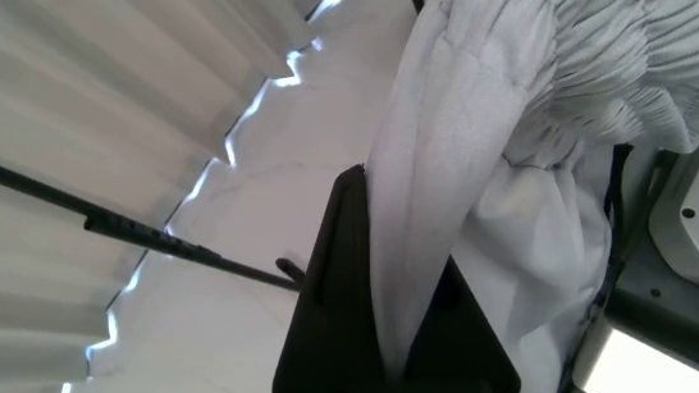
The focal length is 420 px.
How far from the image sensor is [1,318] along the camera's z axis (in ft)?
4.077

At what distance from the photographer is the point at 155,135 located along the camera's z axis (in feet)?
4.698

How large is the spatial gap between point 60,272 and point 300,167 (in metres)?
0.878

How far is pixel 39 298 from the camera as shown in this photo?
4.417 feet

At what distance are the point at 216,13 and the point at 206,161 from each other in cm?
55.9

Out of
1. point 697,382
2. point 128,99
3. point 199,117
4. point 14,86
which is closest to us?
point 697,382

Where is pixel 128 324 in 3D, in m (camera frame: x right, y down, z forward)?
(-0.822, 0.477, 1.529)

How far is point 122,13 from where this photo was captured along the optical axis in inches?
46.41

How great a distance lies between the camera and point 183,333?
141.3cm

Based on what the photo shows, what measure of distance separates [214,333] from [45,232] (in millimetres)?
615

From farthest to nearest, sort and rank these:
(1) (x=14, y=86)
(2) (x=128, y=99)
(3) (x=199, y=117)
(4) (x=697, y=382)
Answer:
(3) (x=199, y=117) > (2) (x=128, y=99) > (1) (x=14, y=86) > (4) (x=697, y=382)

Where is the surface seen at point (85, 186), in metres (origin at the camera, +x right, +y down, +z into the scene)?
(-0.856, -0.033, 1.318)

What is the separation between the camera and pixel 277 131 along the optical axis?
5.178 ft

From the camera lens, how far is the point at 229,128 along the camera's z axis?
1663 millimetres

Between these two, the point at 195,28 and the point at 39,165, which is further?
the point at 195,28

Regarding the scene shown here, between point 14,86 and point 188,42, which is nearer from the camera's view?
point 14,86

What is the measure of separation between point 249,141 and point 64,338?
3.104 ft

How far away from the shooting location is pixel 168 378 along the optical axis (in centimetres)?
137.1

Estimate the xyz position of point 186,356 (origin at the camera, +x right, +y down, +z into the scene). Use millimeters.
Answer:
(-542, 531, 1373)

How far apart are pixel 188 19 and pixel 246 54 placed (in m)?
0.261

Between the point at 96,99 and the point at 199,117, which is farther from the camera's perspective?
the point at 199,117

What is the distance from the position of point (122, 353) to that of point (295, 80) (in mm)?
1206

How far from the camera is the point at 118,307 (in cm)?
158.1
